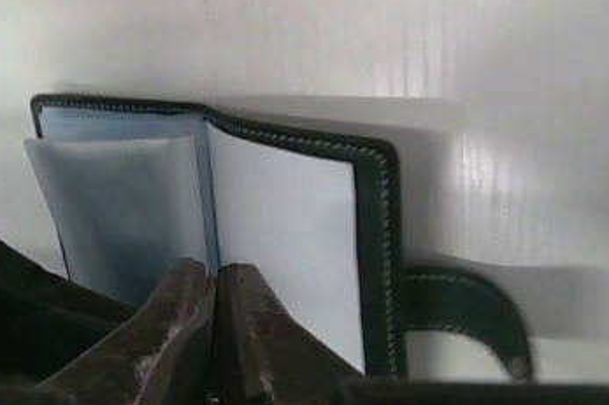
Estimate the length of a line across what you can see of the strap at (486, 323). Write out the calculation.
Actual size ~ 3.7 cm
Opposite edges: (407, 286), (531, 344)
Size in pixels = sqrt((531 - 407)**2 + (344 - 286)**2) = 137 px
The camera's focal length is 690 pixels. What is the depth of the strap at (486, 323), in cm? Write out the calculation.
Distance = focal length * actual size / size in pixels = 690 * 3.7 / 137 = 18.6 cm
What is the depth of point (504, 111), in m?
0.173
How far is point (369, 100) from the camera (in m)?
0.192
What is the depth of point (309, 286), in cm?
21.7
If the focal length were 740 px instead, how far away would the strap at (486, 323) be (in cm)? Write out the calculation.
Distance = focal length * actual size / size in pixels = 740 * 3.7 / 137 = 20.0 cm
